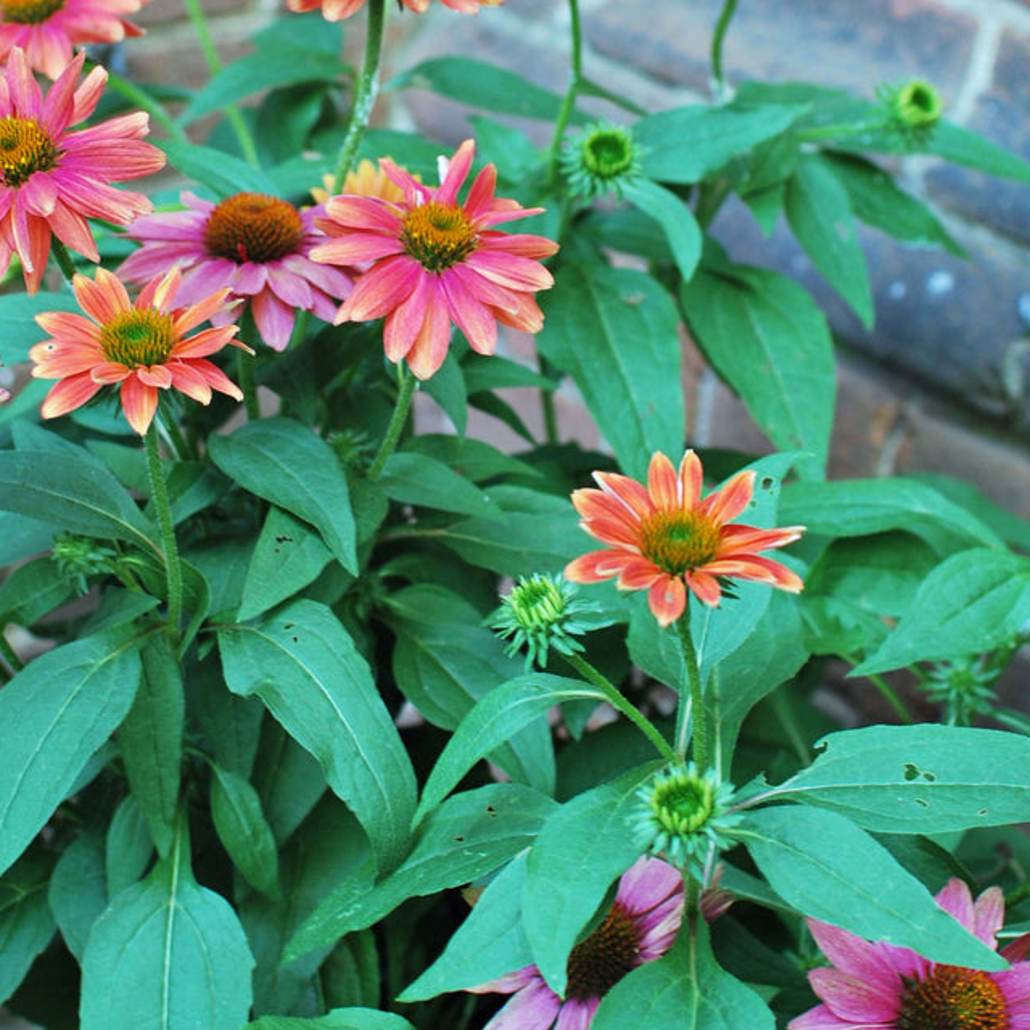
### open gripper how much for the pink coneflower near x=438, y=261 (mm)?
around 68 millimetres

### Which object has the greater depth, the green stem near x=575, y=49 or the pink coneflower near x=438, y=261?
the green stem

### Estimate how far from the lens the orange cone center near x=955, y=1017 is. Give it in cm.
around 61.6 centimetres

